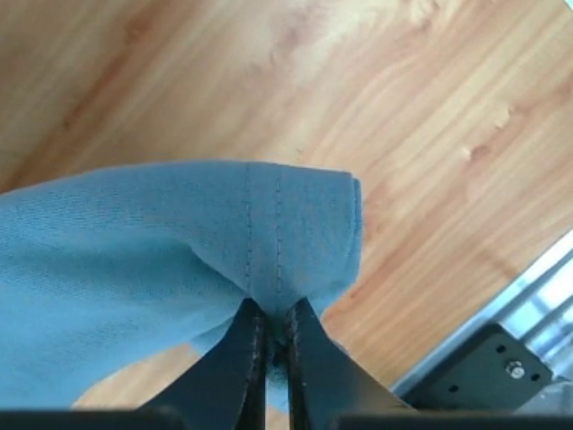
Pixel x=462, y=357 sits 0.380 meters from the camera.
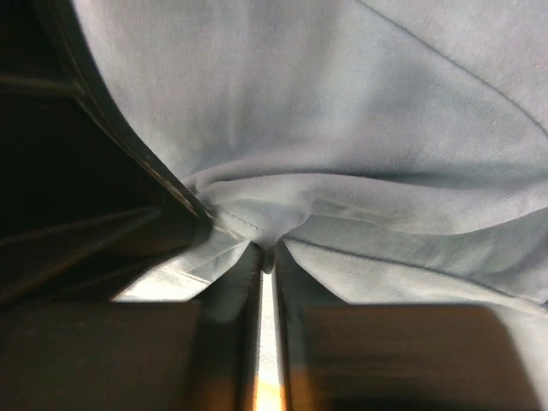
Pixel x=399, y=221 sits 0.125 meters from the camera.
